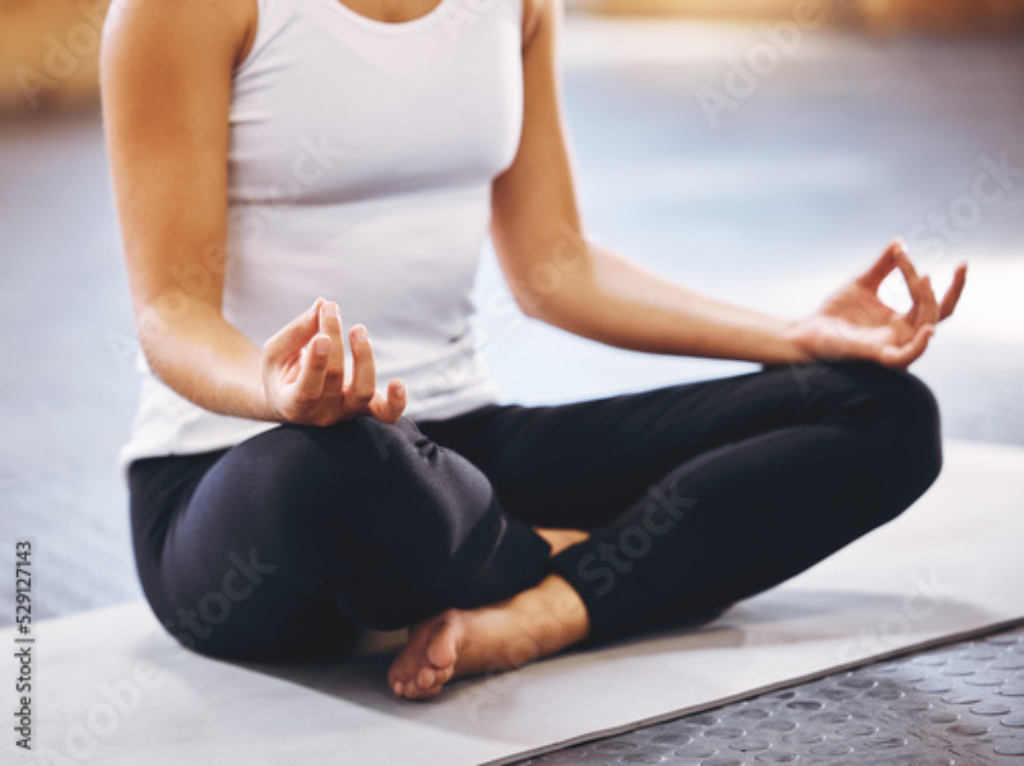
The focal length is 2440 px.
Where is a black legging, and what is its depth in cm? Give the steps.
Pixel: (506, 476)
Endpoints: (138, 562), (936, 451)
Apparent size = sqrt((936 - 138)^2 + (562 - 451)^2) = 806 px
True size: about 68.0 cm
Distance = focal length * true size / apparent size = 2440 * 68.0 / 806 = 205.9 cm
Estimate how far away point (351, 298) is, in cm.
202.0
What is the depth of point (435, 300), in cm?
207.1
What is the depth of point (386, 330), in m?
2.048
